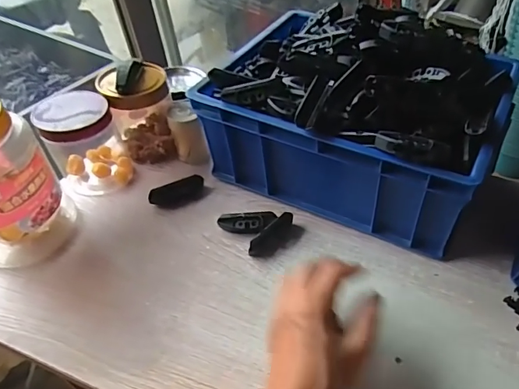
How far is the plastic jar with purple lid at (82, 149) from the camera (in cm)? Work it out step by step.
Edges: (61, 93), (105, 194)
Real size ≈ 14.0 cm
Size in the image = √((105 - 61)² + (194 - 93)²) = 110 px
Focal length ≈ 420 px
Depth = focal length × real size / size in the image = 420 × 14.0 / 110 = 53.5 cm
